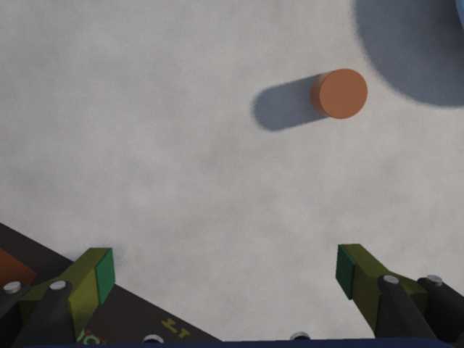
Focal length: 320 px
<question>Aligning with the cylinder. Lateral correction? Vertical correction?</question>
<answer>Right 6.4 cm, then up 7.3 cm</answer>
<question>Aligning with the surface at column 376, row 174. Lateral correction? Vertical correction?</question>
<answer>Right 10.2 cm, then up 2.1 cm</answer>
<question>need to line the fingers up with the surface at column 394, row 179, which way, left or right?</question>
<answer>Right</answer>
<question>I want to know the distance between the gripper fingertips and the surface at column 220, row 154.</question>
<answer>~8.6 cm</answer>
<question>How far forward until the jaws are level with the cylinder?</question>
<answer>~5.6 cm</answer>
